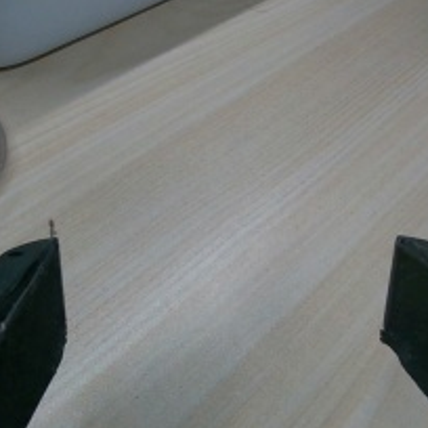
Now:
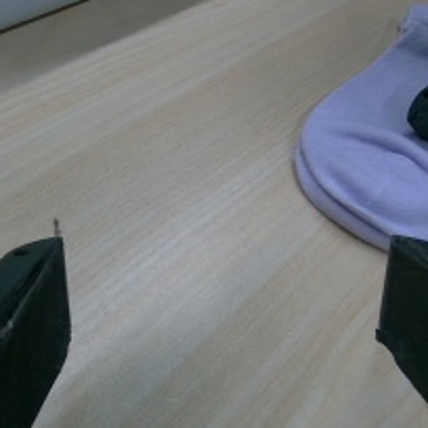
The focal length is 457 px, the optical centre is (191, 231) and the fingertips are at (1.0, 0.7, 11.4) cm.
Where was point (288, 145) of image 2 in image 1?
[340, 145]
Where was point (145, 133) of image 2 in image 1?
[199, 138]
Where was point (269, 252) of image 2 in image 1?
[325, 250]
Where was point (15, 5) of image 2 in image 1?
[74, 21]
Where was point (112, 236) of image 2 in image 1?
[172, 236]
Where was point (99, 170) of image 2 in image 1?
[157, 175]
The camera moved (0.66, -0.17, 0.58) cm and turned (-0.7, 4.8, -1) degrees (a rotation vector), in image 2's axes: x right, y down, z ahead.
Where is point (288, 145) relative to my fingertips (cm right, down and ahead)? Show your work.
Match in image 1: (340, 145)
Lens distortion: small, but the parallax is too slight for a reliable depth
Estimated depth ≈ 18.8 cm
Right of the camera = (x - centre x) * depth / focal length = (288 - 191) * 18.8 / 457 = 4.0 cm
Down from the camera = (y - centre y) * depth / focal length = (145 - 231) * 18.8 / 457 = -3.5 cm
From the fingertips = (right, down, depth) - fingertips = (4.0, -3.5, 18.8) - (1.0, 0.7, 11.4) = (3.0, -4.2, 7.4) cm
Is that point where the fingertips would close? no
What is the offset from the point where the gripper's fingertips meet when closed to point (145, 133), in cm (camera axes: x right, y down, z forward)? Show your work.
Match in image 1: (199, 138)
Lens distortion: small
With the camera's turn undone = (199, 138) rotated by (0.7, -4.8, 1) degrees = (162, 132)
Disparity in x = 162 - 145 = 17 px
Pixels from centre = 162 - 191 = -29 px
Depth = (focal length * move right - pixels from centre * move ahead) / disparity = (457 * 0.66 - (-29) * 0.58) / 17 = (301.62 - (-16.82)) / 17 = 318.44 / 17 = 18.7 cm
Right of the camera = (x - centre x) * depth / focal length = (145 - 191) * 18.7 / 457 = -1.9 cm
Down from the camera = (y - centre y) * depth / focal length = (133 - 231) * 18.7 / 457 = -4.0 cm
From the fingertips = (right, down, depth) - fingertips = (-1.9, -4.0, 18.7) - (1.0, 0.7, 11.4) = (-2.9, -4.7, 7.3) cm
Is that point where the fingertips would close? no
